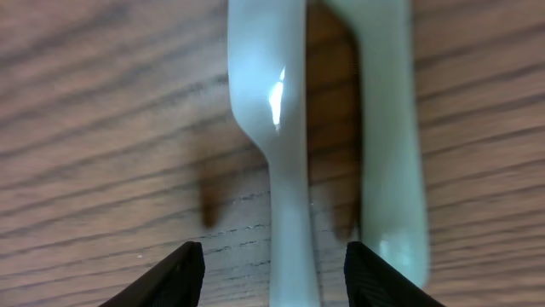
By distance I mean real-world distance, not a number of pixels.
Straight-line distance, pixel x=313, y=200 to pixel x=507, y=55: 2.7in.
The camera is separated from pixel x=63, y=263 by 4.5in.
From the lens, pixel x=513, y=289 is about 4.2in away.
